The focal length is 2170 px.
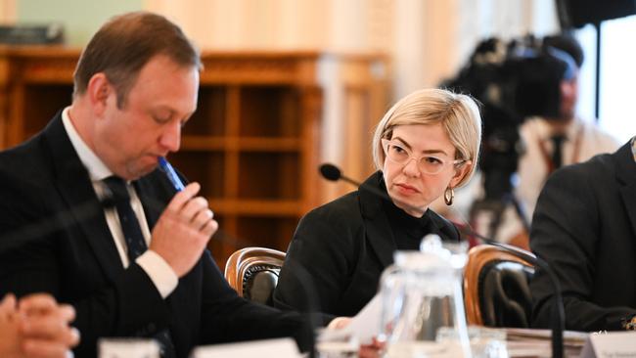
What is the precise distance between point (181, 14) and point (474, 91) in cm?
381

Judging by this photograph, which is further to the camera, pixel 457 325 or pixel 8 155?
pixel 8 155

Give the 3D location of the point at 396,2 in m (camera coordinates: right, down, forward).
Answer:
(0.43, -0.97, 11.94)

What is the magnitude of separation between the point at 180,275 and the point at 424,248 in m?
0.64

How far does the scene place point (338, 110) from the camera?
11945mm

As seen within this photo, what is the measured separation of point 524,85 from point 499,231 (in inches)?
47.8

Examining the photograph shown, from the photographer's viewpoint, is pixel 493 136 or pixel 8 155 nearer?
pixel 8 155

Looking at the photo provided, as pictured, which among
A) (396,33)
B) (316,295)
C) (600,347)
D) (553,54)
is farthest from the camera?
(396,33)

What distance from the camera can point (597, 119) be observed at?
24.8 feet

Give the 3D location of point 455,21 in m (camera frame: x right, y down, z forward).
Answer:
(0.74, -0.85, 11.62)

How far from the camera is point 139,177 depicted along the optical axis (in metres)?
3.73

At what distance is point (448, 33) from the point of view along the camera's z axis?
1176 cm

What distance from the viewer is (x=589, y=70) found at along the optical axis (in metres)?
11.5

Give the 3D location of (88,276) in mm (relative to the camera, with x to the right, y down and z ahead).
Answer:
(-368, 156, 3477)

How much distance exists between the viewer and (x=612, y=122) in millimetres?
11164

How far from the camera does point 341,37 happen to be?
39.8ft

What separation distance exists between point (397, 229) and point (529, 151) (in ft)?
15.9

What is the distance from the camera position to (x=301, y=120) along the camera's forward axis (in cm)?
1197

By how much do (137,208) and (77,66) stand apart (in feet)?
1.11

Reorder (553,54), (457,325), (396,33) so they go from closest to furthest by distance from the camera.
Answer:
(457,325) < (553,54) < (396,33)

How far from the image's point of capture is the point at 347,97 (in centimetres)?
1199

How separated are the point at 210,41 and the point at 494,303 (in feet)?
25.4

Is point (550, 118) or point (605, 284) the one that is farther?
point (550, 118)
